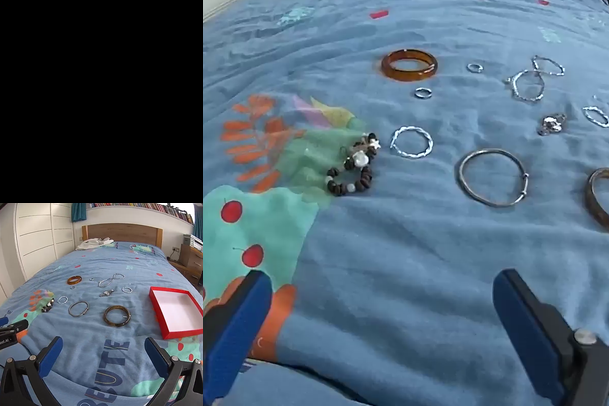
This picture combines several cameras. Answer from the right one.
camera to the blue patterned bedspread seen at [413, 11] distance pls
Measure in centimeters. 53.7 cm, roughly.
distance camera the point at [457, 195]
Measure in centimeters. The depth is 27.3 cm.
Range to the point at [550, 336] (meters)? Depth: 0.075 m.
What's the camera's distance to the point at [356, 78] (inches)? Roughly 14.6 in.
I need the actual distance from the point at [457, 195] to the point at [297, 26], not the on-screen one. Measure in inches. Approximately 18.2 in.
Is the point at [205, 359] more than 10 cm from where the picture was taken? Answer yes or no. no
